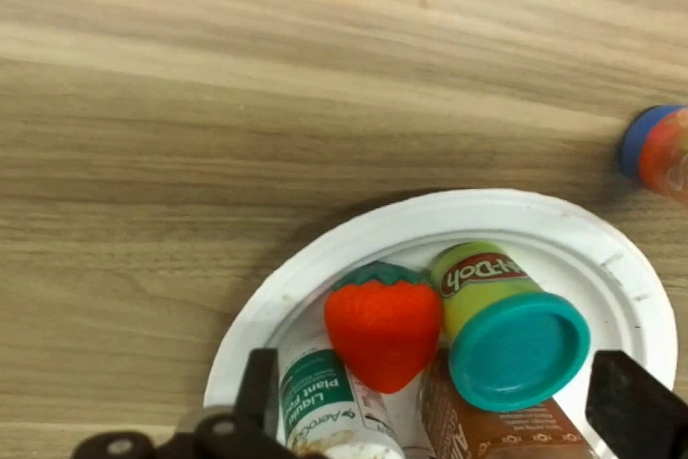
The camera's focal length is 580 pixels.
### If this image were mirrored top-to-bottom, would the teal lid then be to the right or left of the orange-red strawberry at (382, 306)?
right

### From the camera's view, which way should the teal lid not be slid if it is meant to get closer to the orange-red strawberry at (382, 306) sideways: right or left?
right

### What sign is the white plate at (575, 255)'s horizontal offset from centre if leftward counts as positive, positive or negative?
negative

